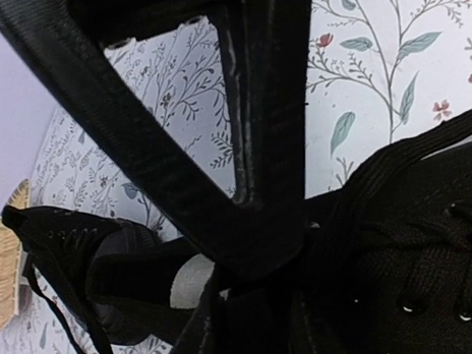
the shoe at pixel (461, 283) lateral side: right
